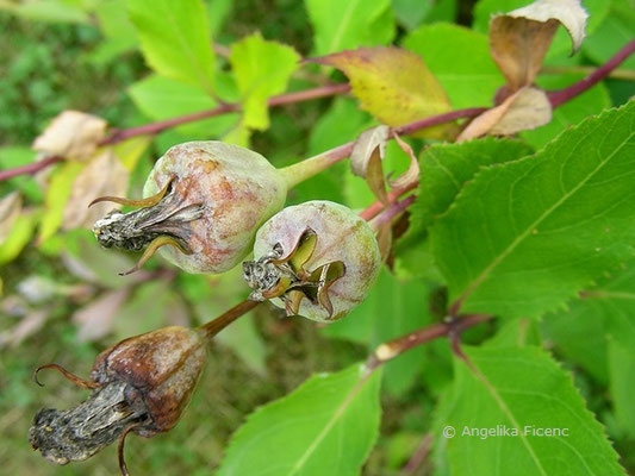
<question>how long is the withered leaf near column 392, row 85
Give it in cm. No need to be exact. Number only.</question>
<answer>2</answer>
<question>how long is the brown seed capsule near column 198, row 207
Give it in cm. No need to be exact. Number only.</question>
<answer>2</answer>
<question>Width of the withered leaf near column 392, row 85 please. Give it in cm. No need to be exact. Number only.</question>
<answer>1</answer>
